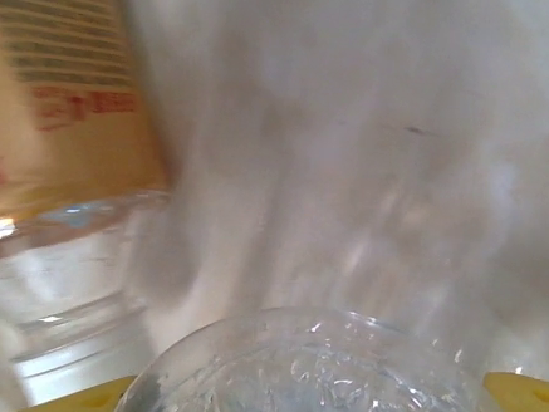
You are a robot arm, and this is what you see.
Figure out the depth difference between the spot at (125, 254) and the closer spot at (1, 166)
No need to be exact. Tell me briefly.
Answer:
Estimated 26 mm.
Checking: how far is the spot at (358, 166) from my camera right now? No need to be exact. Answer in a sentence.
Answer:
Its depth is about 117 mm.
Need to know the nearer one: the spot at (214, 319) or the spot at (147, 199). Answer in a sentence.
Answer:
The spot at (147, 199) is closer.
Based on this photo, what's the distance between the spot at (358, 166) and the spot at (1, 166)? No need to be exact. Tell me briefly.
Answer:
Around 74 mm.
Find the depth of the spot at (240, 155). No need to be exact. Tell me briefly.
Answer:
Depth: 134 mm.
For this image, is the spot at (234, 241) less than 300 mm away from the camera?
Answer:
Yes.
